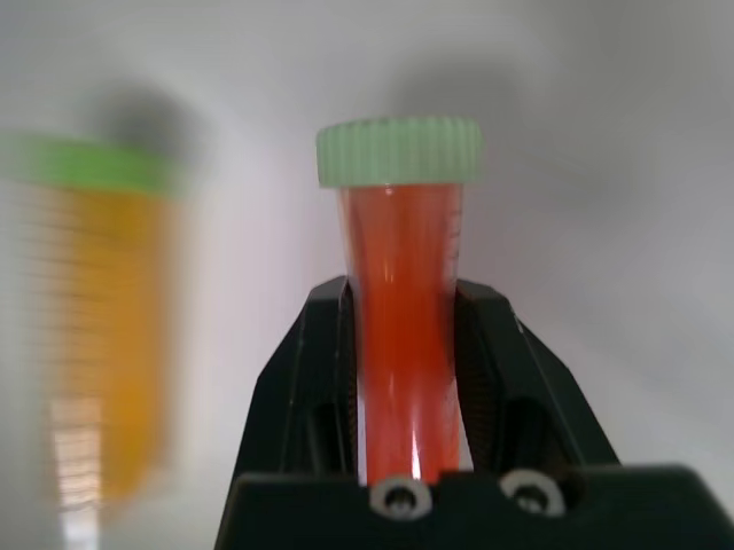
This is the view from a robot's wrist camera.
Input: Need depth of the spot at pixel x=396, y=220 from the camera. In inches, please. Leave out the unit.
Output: 3.2
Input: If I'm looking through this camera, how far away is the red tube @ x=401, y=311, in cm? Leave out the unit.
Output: 8.8
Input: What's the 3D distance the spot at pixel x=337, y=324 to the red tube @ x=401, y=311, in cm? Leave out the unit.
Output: 1.6
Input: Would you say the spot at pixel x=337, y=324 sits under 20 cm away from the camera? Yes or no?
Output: Yes.
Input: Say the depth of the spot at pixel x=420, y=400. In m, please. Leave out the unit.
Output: 0.093
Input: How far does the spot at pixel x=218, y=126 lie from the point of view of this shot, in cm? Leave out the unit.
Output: 13.9
